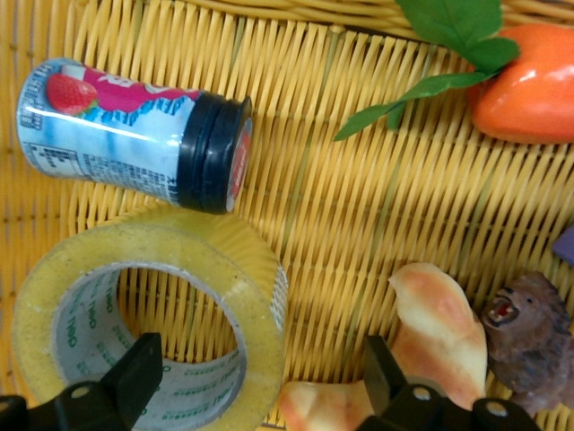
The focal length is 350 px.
If this photo were flipped vertically, which side would the croissant toy at (439, 333) be on, left or right?
=> Right
Swinging the camera left or right would put the croissant toy at (439, 333) farther from the centre of view. Which is it?
=> Left
